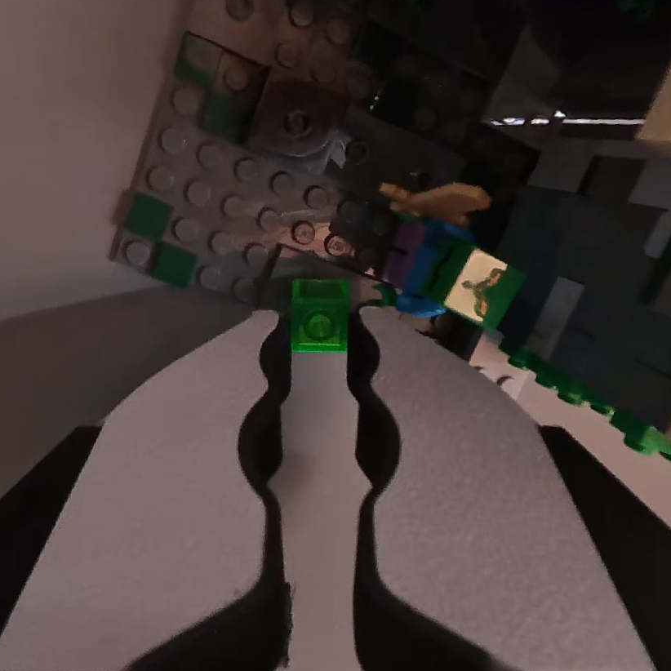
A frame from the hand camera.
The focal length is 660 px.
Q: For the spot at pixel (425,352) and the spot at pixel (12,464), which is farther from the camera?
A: Between the spot at pixel (425,352) and the spot at pixel (12,464), the one lying at greater depth is the spot at pixel (12,464).
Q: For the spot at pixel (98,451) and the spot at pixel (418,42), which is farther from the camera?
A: Between the spot at pixel (98,451) and the spot at pixel (418,42), the one lying at greater depth is the spot at pixel (418,42).
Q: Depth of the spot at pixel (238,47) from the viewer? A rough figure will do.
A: The camera is separated from the spot at pixel (238,47) by 0.13 m.
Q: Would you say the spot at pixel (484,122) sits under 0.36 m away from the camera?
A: Yes.
